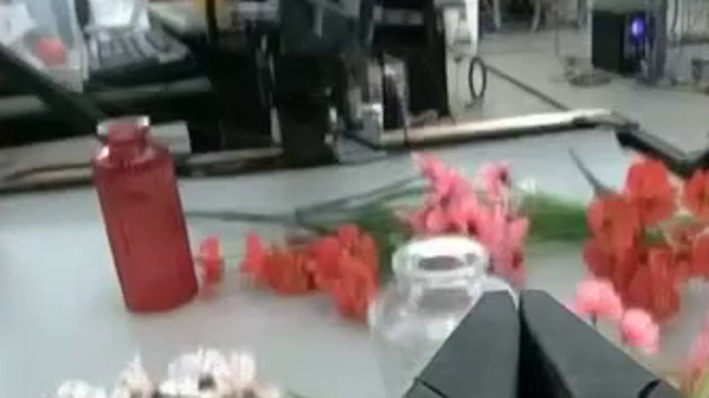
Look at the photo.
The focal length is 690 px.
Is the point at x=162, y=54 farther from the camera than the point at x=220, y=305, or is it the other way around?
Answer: the point at x=162, y=54
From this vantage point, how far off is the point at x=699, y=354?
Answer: about 0.339 m
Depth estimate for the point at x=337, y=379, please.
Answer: about 0.407 m
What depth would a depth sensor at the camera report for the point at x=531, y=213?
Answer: about 0.561 m
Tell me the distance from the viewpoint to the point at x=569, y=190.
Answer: about 0.645 m
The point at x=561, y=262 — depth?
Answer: about 0.512 m
